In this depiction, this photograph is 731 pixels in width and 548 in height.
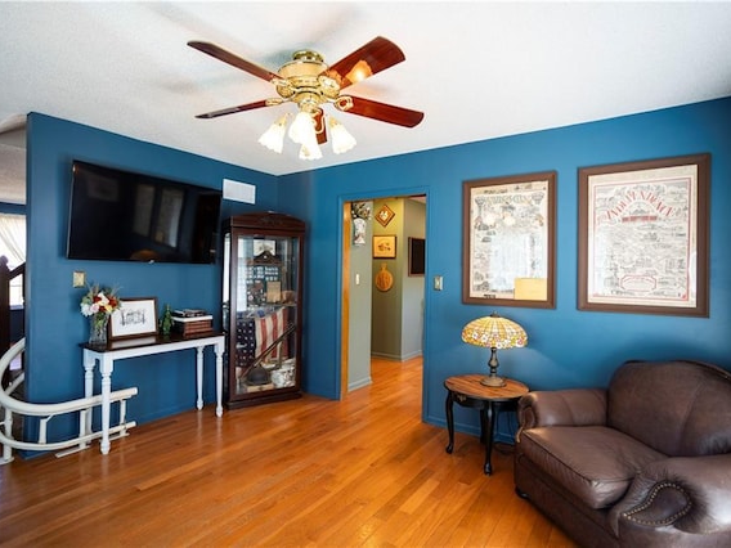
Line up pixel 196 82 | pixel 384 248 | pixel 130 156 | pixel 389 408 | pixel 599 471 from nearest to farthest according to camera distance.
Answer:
pixel 599 471 → pixel 196 82 → pixel 130 156 → pixel 389 408 → pixel 384 248

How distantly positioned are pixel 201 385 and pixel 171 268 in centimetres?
113

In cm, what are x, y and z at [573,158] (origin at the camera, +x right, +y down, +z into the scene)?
(149, -82, 282)

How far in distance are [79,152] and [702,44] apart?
3.85 metres

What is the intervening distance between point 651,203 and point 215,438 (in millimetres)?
3531

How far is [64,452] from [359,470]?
209 cm

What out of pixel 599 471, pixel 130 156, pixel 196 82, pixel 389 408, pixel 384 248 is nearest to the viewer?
pixel 599 471

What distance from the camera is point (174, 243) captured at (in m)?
3.46

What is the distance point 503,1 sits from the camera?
1530 millimetres

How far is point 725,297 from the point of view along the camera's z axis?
2.36 meters

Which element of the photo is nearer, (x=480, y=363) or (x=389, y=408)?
(x=480, y=363)

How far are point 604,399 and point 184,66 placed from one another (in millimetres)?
3044

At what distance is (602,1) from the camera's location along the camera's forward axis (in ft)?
5.02

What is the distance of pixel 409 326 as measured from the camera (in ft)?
19.8

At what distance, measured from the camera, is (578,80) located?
216cm

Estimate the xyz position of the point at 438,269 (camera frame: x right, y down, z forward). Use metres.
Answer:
(0.63, -0.04, 3.41)

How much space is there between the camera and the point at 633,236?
2600mm

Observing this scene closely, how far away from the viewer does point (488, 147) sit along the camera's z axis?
3.17 m

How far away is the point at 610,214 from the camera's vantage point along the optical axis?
105 inches

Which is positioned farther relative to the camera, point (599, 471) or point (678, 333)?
point (678, 333)

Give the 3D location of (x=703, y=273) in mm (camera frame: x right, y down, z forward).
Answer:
(2068, -4, 2411)

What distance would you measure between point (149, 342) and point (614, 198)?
139 inches

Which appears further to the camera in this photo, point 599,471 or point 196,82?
point 196,82
